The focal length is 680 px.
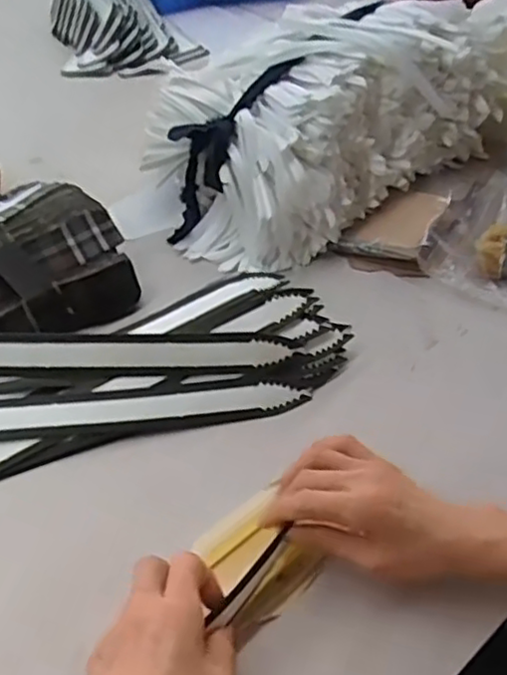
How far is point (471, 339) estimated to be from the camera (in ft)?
2.05

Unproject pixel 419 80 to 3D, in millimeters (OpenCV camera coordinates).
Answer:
(175, -266, 732)

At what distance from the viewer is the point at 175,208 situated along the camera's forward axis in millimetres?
794

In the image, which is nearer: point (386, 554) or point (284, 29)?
point (386, 554)

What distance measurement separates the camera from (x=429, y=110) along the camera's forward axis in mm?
717

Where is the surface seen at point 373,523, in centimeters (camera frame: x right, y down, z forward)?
(7.4, 11.5, 40.7)

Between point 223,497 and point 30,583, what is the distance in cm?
15.5

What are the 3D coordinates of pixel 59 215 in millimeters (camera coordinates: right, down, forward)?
(-189, -117, 690)

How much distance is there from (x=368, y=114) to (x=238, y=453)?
0.38 metres

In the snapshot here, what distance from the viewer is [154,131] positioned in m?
0.78

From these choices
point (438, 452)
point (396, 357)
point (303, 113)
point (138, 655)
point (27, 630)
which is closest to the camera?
point (138, 655)

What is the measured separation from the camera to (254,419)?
568 millimetres

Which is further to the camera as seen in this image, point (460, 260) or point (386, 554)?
point (460, 260)

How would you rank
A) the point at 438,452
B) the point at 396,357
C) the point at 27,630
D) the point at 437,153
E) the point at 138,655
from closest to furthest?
the point at 138,655 < the point at 27,630 < the point at 438,452 < the point at 396,357 < the point at 437,153

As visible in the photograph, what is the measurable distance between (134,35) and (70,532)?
884 millimetres

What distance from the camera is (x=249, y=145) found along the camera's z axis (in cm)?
71.3

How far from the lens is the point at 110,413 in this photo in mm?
564

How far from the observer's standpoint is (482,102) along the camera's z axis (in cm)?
75.0

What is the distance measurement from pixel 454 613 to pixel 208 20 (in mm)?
1101

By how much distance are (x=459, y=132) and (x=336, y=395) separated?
35.2cm

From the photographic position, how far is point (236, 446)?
22.09 inches

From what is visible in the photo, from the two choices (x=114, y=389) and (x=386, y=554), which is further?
(x=114, y=389)

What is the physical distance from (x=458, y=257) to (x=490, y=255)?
0.101 feet
